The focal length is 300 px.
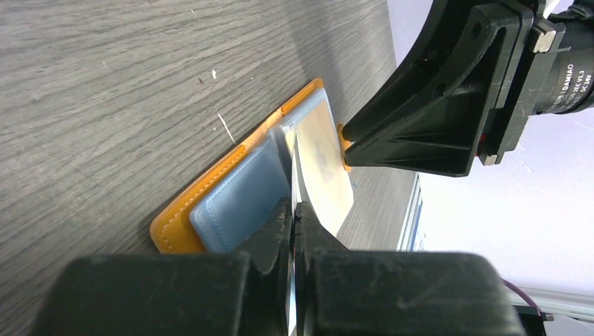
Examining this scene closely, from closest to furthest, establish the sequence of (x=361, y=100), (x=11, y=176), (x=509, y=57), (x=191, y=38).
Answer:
(x=11, y=176), (x=191, y=38), (x=509, y=57), (x=361, y=100)

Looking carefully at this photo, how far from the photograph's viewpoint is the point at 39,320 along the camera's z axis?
0.030m

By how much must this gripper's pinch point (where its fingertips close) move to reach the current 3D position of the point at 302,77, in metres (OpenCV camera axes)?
(0.006, -0.079, 0.051)

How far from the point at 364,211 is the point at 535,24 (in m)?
0.200

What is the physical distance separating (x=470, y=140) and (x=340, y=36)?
142mm

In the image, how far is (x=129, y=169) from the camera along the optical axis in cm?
9.9

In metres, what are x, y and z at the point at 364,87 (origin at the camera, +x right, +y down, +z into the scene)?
(0.070, -0.086, 0.313)

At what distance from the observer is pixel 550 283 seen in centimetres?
56.6

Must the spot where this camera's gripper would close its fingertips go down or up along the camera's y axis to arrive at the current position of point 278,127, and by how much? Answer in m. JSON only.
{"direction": "up", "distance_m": 0.041}

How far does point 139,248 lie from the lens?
10.1 centimetres

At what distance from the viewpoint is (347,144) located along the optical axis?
23.5cm

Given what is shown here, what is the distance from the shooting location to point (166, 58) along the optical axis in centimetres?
11.2

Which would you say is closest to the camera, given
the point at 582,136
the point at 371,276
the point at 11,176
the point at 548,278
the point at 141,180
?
the point at 371,276

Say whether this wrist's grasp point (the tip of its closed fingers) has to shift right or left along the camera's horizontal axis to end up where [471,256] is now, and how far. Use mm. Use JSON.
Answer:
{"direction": "right", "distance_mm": 22}

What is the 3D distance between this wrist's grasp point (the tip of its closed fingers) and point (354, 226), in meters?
0.139

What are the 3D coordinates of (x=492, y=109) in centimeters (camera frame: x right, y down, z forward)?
(11.2, -3.5, 17.2)

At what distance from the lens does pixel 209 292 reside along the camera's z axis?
1.24 inches

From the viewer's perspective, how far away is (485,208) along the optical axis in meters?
0.547

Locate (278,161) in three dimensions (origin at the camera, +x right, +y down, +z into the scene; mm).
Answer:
(-10, -4, 157)

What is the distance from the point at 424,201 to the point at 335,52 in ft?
1.444

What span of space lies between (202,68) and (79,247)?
0.262ft

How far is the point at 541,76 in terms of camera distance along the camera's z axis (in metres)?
0.149

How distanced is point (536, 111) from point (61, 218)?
23.1 centimetres

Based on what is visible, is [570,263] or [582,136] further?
[570,263]

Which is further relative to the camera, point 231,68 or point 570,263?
point 570,263

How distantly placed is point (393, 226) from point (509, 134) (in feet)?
0.802

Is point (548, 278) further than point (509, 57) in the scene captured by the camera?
Yes
